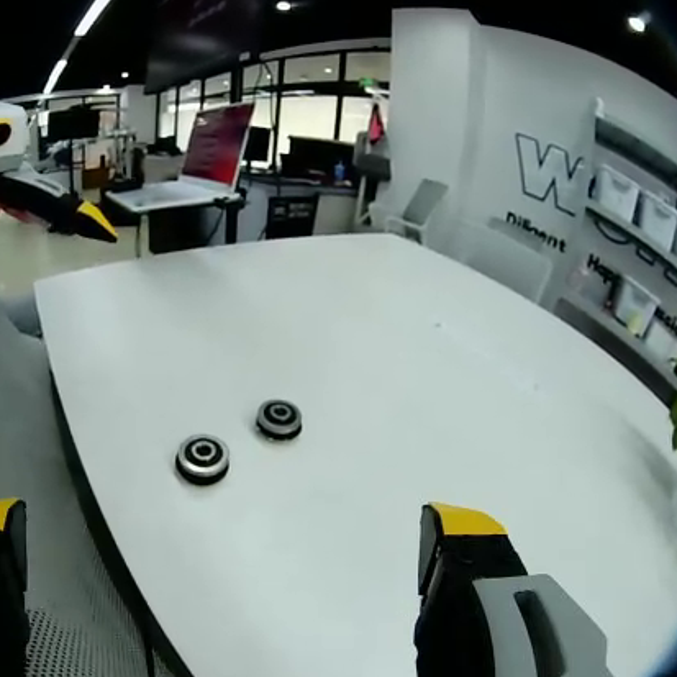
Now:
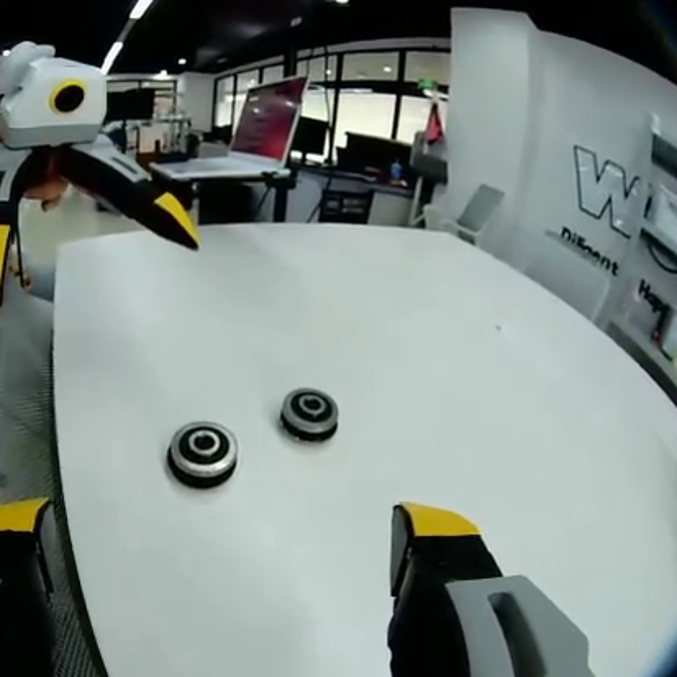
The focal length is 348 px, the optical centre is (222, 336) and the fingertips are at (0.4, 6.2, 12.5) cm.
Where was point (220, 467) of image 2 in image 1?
[218, 468]
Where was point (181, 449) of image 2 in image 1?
[186, 456]
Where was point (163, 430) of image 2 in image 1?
[167, 441]
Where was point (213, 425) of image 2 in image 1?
[208, 436]
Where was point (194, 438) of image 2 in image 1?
[195, 447]
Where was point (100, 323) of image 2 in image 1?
[91, 358]
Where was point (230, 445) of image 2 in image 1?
[223, 450]
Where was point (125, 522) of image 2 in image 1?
[152, 518]
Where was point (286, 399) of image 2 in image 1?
[259, 409]
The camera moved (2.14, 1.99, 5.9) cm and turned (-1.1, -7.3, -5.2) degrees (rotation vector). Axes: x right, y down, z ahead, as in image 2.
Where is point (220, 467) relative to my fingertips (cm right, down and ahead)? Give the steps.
Match in image 1: (218, 468)
Lens distortion: small
Corrected for the turn = (218, 468) rotated by (1.1, 7.3, 5.2) degrees = (251, 462)
Disparity in x = 251 − 220 = 31 px
Pixels from centre = 251 − 222 = 29 px
Depth = (focal length × move right − pixels from centre × move ahead) ÷ disparity = (348 × 2.14 − 29 × 5.9) ÷ 31 = (744.72 − 171.1) ÷ 31 = 573.62 ÷ 31 = 18.5 cm
Right of the camera ≈ -0.1 cm
Down from the camera ≈ 7.3 cm
Offset = (right, down, depth) − fingertips = (-0.1, 7.3, 18.5) − (0.4, 6.2, 12.5) = (-0.5, 1.1, 6.0) cm
Would closing now pinch that exact spot? no
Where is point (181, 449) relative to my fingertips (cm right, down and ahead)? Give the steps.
Match in image 1: (186, 456)
Lens distortion: small
Corrected for the turn = (186, 456) rotated by (1.1, 7.3, 5.2) degrees = (220, 446)
Disparity in x = 220 − 181 = 39 px
Pixels from centre = 220 − 222 = -2 px
Depth = (focal length × move right − pixels from centre × move ahead) ÷ disparity = (348 × 2.14 − (-2) × 5.9) ÷ 39 = (744.72 − (-11.8)) ÷ 39 = 756.52 ÷ 39 = 19.4 cm
Right of the camera ≈ -2.4 cm
Down from the camera ≈ 6.6 cm
Offset = (right, down, depth) − fingertips = (-2.4, 6.6, 19.4) − (0.4, 6.2, 12.5) = (-2.8, 0.4, 6.9) cm
Would closing now pinch that exact spot? no
